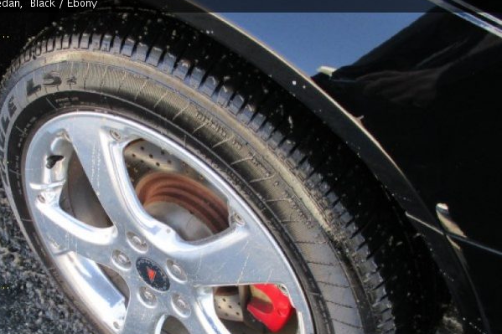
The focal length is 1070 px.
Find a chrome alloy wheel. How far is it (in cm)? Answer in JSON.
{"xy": [161, 262], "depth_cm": 138.7}
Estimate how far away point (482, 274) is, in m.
1.147
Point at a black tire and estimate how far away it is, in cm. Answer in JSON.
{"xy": [266, 177], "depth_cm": 121.1}
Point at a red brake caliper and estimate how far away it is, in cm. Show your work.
Location: (269, 305)
Edges: (254, 284), (282, 326)
Size in pixels = √((282 − 254)² + (326 − 284)²) = 50 px
True size ≈ 6.9 cm
Distance from the camera = focal length × true size ÷ size in pixels = 1070 × 6.9 ÷ 50 = 147.7 cm
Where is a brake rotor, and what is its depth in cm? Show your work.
Location: (204, 223)
Edges: (142, 150), (276, 331)
Size in pixels = √((276 − 142)² + (331 − 150)²) = 225 px
True size ≈ 30.0 cm
Distance from the camera = focal length × true size ÷ size in pixels = 1070 × 30.0 ÷ 225 = 142.7 cm
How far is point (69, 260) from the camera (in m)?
1.582
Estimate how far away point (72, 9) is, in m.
1.353
